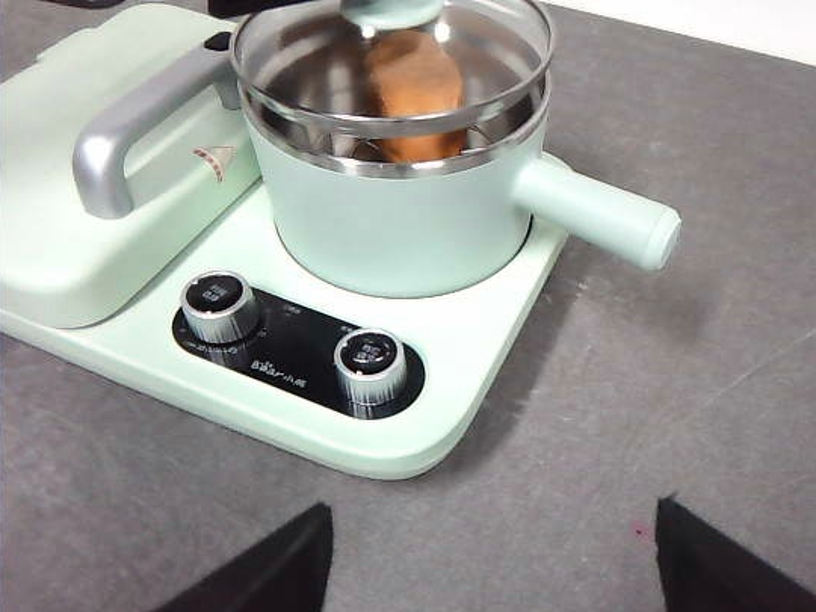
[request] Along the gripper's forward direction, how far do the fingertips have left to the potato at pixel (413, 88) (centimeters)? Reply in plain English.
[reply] In the gripper's forward direction, the gap from the tips to the potato at pixel (413, 88) measures 25.4cm.
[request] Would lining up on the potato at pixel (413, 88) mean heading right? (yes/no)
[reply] No.
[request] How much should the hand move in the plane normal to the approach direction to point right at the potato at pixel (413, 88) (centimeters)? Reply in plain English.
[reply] The in-plane displacement from the gripper axis to the potato at pixel (413, 88) amounts to 3.8cm left and 7.5cm up.
